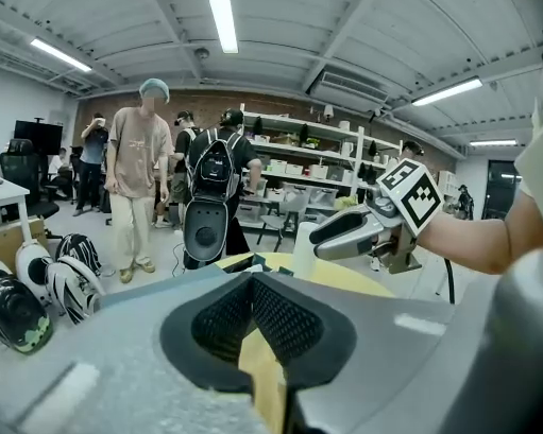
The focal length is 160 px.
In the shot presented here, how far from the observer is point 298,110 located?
2.666 m

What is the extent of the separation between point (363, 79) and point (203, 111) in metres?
2.918

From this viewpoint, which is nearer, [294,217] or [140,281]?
[140,281]

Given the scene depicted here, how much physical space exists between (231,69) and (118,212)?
9.828 ft

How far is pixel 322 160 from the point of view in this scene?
2.762 metres

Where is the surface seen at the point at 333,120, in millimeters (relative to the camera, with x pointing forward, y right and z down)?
(2736, 1259, -1839)

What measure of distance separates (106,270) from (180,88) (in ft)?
10.591

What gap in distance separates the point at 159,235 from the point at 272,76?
3343mm

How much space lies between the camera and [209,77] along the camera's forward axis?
2281mm

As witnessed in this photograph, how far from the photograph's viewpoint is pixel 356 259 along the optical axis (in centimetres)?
220.8

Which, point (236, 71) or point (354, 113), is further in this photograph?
point (354, 113)

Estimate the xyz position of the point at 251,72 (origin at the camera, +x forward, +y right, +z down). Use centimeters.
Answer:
(224.0, -29.3, -265.7)

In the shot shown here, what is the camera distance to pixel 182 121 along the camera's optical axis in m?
1.583

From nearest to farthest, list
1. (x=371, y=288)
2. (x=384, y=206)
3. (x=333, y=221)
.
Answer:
(x=384, y=206) → (x=333, y=221) → (x=371, y=288)

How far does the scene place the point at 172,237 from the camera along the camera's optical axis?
6.245 feet

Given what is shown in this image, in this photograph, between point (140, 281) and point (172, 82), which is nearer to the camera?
point (140, 281)

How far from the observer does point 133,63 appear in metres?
1.434

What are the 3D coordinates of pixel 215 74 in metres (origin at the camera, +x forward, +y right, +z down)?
(2.245, -1.020, -2.747)

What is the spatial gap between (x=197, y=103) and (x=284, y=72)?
1.735 meters

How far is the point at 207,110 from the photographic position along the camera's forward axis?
2.424m

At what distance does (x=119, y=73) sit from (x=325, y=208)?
4927 millimetres

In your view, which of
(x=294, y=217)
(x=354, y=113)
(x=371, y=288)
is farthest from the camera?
(x=354, y=113)

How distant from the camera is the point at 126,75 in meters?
1.742
